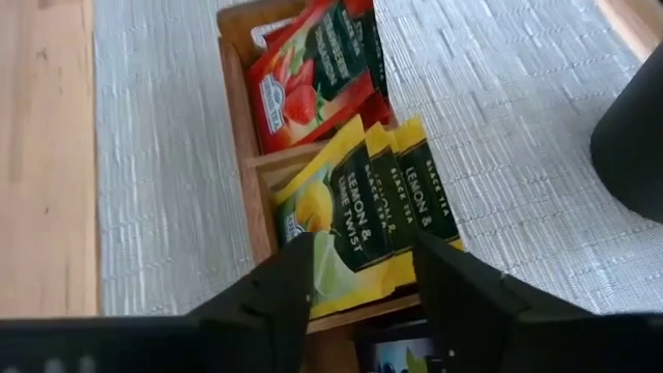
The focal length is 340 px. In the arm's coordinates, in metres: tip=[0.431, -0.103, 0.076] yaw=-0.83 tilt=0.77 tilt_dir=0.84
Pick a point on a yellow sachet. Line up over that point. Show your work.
Yellow sachet: at (342, 224)
Spot straight below the gripper: (369, 259)
Offset right in the image ≈ -0.011 m
Offset up in the image ≈ 0.015 m
Image right, in the arm's axes = (cos(yaw), sin(yaw)) = (cos(-0.83), sin(-0.83)) = (0.675, -0.738)
Image up, in the arm's axes = (-sin(yaw), cos(yaw)) = (0.738, 0.675)
Move = offset right × image right + offset up × image up = -0.011 × (0.675, -0.738) + 0.015 × (0.738, 0.675) = (0.004, 0.018) m
New position = tip + move = (0.431, -0.103) + (0.004, 0.018) = (0.435, -0.085) m
Length of the move = √(0.004² + 0.018²) = 0.018 m
Lined up before moving (within 0.02 m)? 0.018 < 0.02, so yes
